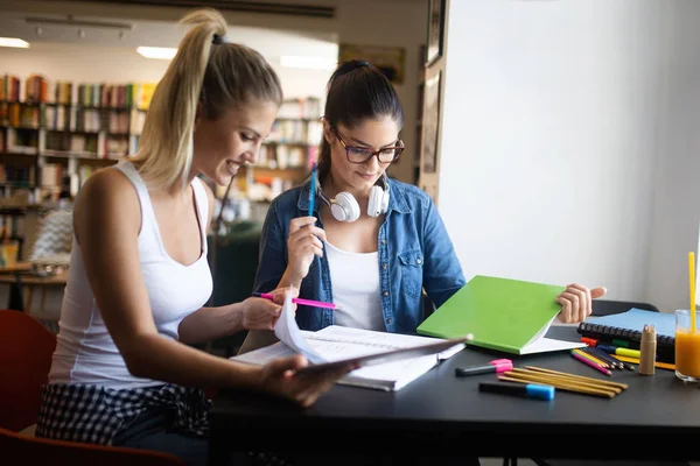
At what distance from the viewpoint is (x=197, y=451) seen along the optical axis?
104 cm

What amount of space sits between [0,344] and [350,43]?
5.64m

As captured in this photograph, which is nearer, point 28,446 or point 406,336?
point 28,446

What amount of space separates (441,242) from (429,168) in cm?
85

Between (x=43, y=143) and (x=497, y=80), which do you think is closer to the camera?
(x=497, y=80)

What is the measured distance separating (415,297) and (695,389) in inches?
31.7

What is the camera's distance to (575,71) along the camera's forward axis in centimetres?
227

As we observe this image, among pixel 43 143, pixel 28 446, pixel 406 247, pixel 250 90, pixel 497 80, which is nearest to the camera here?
pixel 28 446

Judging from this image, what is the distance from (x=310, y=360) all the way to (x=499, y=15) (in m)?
1.70

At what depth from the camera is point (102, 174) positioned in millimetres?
1104

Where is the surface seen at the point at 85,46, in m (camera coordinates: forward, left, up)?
(8.41, 3.61, 2.56)

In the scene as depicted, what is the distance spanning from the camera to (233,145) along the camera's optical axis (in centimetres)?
117

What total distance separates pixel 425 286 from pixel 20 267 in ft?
11.7

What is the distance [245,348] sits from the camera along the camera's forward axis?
1.51 m

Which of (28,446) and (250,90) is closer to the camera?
(28,446)

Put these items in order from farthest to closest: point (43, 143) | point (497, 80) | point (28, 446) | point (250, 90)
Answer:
point (43, 143) > point (497, 80) > point (250, 90) > point (28, 446)

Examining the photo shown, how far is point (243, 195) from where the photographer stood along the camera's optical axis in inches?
332

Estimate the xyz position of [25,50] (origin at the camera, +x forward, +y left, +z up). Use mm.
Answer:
(8375, 4426, 2487)

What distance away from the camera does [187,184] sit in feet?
4.25

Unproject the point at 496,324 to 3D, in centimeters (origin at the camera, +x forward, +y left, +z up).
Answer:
(132, -31, -20)

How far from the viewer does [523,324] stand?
1.30m

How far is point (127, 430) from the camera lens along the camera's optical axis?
1.06m

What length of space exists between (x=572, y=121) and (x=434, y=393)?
1.63m
